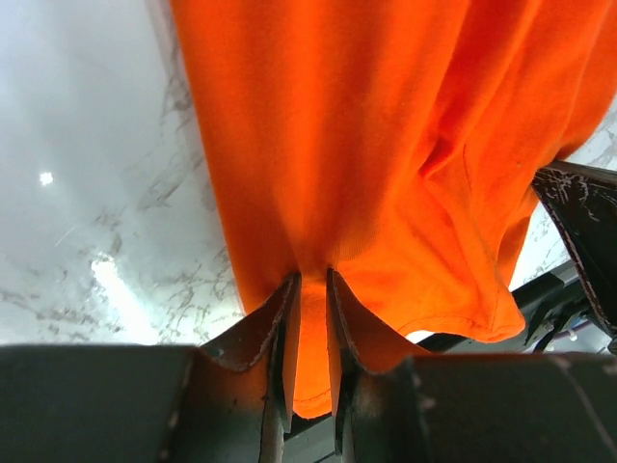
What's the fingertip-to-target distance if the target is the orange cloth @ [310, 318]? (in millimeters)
18 mm.
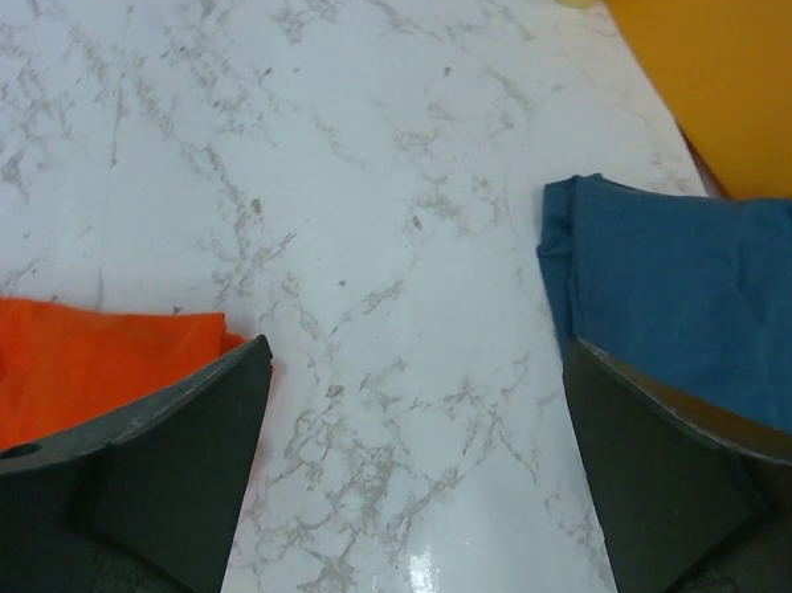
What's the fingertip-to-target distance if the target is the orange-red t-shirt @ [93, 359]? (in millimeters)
252 mm.
